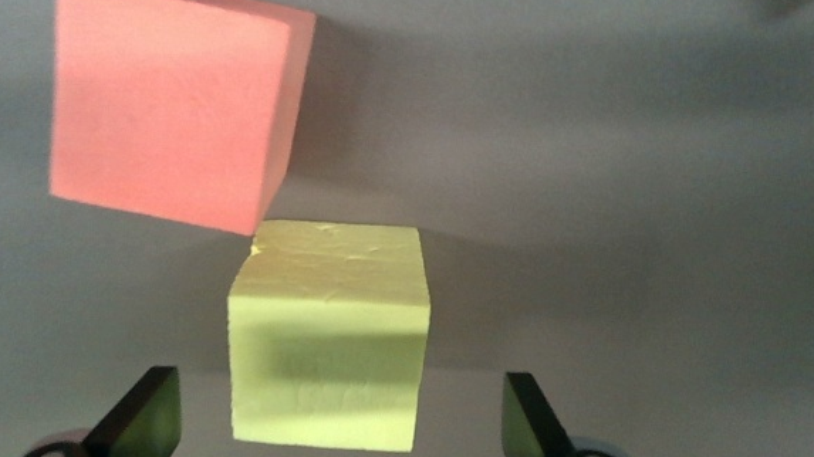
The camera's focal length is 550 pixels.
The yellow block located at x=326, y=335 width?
about 6.1 cm
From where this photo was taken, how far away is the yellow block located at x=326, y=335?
about 16.8 cm
